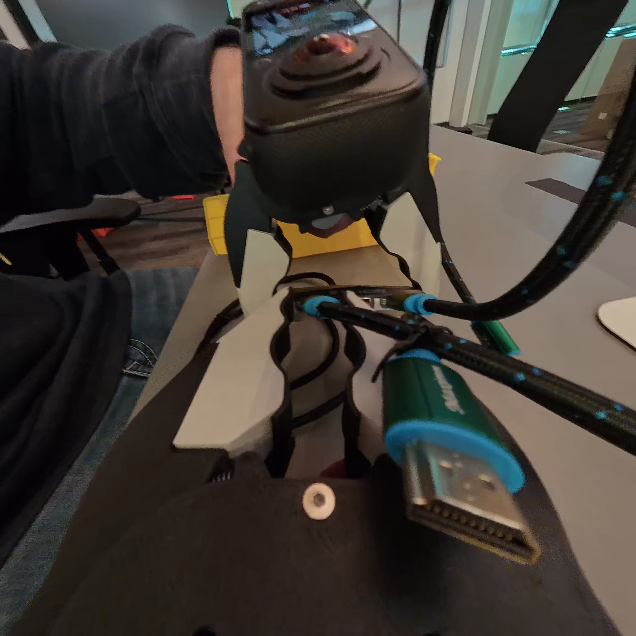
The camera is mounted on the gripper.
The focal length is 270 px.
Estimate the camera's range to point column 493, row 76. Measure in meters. 3.814 m
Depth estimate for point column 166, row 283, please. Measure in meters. 0.386 m
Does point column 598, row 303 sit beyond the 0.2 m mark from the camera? yes
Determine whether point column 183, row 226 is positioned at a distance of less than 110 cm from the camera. no
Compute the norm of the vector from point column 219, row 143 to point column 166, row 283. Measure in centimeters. 24.4 cm
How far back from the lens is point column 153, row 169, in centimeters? 23.7 cm
